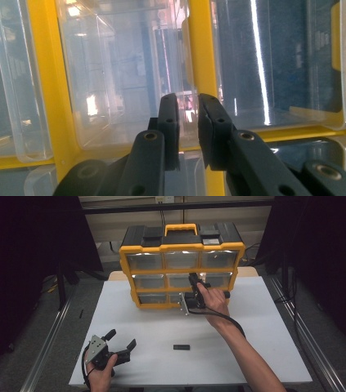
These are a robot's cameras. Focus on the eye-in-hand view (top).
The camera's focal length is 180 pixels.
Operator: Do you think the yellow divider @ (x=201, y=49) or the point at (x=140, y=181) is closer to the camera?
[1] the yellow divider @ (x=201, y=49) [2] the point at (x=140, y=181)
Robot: 2
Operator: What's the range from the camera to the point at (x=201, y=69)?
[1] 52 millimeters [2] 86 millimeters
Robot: 2
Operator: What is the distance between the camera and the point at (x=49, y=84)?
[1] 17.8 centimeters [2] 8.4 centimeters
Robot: 2
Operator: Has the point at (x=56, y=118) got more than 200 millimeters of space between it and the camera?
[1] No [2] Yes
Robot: 1
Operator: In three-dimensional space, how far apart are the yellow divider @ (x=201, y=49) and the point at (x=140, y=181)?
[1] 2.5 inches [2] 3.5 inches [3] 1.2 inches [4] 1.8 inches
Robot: 1
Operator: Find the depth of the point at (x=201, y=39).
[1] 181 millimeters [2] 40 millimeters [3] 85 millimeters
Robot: 3
